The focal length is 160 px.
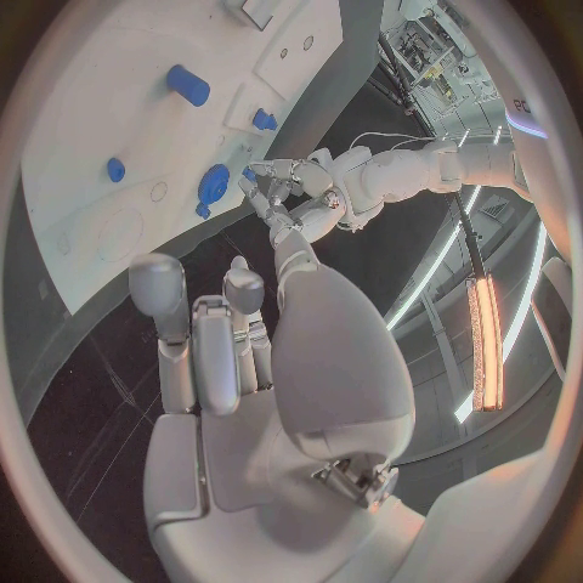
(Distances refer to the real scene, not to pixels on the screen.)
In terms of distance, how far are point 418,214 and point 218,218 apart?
135.6 cm

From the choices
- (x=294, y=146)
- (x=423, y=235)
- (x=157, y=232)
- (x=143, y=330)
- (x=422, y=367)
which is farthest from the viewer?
(x=422, y=367)

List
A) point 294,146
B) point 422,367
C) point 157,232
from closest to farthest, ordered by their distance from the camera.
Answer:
point 157,232, point 294,146, point 422,367

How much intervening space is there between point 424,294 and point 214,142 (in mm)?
2917

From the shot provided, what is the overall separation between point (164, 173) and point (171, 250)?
0.478 feet

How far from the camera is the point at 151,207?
0.15 metres

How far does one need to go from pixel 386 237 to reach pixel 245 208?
1021 millimetres

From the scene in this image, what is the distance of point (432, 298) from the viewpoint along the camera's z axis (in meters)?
2.07

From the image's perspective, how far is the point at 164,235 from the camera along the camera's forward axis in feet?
0.69

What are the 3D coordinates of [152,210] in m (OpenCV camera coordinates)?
(-0.169, -0.082, 0.158)

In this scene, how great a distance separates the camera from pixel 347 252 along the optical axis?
3.508 ft

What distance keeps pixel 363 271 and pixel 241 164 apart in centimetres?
105.1

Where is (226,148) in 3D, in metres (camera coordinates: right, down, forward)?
(-0.091, -0.176, 0.208)

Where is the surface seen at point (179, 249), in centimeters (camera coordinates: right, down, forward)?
(-20.9, -6.5, 27.8)

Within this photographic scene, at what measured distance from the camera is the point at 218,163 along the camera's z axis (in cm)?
21.6

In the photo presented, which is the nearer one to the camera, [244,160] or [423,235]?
[244,160]

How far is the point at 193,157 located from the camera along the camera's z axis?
0.16 meters

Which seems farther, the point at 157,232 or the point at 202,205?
the point at 202,205

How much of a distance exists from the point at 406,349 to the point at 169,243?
3.04 m

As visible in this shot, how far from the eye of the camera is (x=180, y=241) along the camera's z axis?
0.868 feet

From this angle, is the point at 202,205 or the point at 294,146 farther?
the point at 294,146

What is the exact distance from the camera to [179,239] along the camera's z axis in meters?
0.26

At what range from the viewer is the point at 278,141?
1.062 ft
